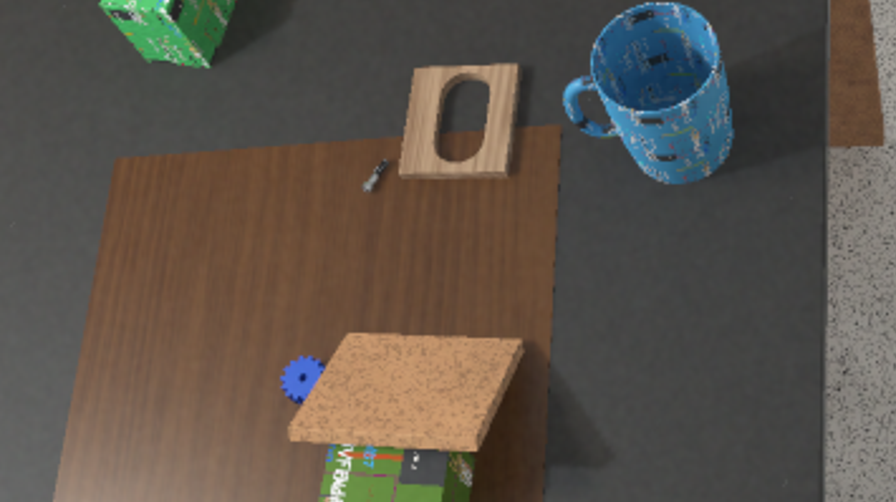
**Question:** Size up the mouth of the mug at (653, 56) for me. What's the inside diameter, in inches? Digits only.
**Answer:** 3.5

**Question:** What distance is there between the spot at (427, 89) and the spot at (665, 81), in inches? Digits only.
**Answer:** 7.7

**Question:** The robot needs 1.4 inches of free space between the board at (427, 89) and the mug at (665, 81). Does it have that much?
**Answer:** yes

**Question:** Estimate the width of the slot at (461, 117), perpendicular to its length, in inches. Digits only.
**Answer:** 1.7

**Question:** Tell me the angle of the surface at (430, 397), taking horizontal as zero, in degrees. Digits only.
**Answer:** 35

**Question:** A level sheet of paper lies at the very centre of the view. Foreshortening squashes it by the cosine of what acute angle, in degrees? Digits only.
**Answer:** 30

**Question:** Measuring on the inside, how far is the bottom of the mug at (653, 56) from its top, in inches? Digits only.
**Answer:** 4.4

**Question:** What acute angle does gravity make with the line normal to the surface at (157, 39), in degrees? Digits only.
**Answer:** 90

